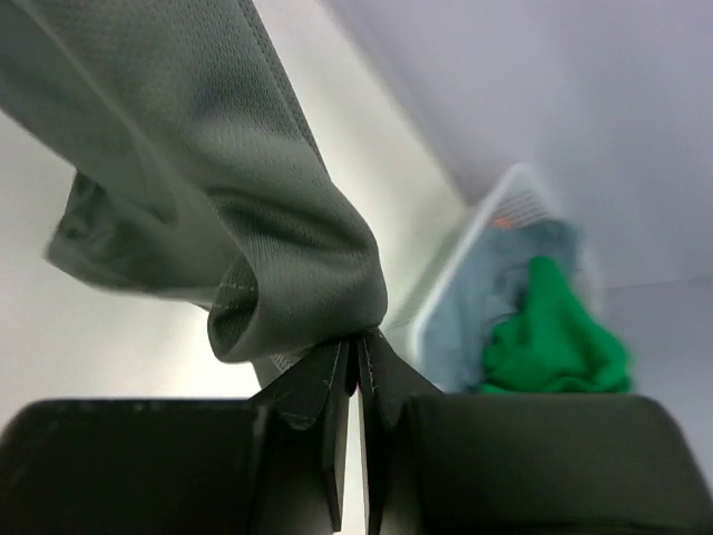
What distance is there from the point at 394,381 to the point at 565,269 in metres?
0.623

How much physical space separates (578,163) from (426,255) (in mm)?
231

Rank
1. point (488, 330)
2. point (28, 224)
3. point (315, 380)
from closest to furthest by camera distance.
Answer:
point (315, 380) < point (28, 224) < point (488, 330)

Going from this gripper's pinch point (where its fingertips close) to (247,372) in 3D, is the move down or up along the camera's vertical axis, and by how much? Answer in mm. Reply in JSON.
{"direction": "down", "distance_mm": 88}

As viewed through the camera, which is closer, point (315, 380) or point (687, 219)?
point (315, 380)

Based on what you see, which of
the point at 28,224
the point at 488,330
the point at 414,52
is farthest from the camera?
the point at 414,52

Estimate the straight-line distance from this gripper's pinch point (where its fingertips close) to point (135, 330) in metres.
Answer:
0.316

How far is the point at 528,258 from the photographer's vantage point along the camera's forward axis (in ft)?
1.928

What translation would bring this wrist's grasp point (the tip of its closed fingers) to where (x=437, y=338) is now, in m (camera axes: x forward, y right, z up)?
(0.307, 0.088, -0.054)

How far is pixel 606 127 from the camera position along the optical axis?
0.519 m

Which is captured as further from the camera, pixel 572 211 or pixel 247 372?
pixel 572 211

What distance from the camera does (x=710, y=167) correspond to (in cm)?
48.7

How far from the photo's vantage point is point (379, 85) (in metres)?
0.614

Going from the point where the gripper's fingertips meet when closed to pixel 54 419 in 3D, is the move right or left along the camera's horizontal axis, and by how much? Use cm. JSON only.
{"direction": "left", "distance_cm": 2.3}

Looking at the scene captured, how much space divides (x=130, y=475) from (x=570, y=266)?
69.6 centimetres

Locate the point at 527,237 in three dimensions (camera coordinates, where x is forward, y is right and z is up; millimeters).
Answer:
(639, 256, 41)

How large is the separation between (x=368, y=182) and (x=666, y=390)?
42.9cm

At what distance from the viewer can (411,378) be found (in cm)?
9.0

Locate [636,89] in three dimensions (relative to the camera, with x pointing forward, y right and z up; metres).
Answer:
(0.476, 0.312, 0.193)

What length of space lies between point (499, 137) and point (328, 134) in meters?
0.242

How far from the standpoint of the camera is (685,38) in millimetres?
424

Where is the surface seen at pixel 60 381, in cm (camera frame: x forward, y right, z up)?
(35.6, -24.0, -9.5)

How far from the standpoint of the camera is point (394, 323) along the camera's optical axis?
21.48 inches

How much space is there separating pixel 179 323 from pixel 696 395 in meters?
0.546

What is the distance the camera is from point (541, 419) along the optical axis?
0.104 feet

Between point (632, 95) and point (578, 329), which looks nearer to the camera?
point (578, 329)

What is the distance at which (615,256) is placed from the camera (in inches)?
24.95
